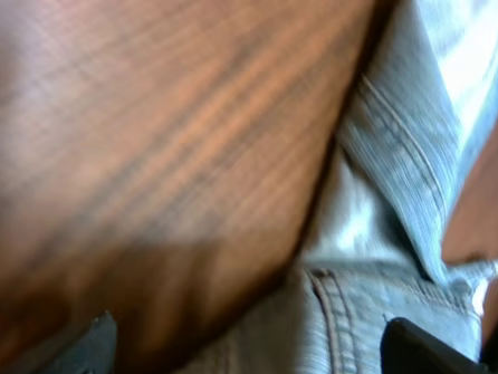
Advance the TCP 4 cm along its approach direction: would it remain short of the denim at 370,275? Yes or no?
Yes

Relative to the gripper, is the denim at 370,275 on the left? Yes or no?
No

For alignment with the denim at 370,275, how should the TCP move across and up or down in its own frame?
Right: 5.6 cm, down: 3.3 cm

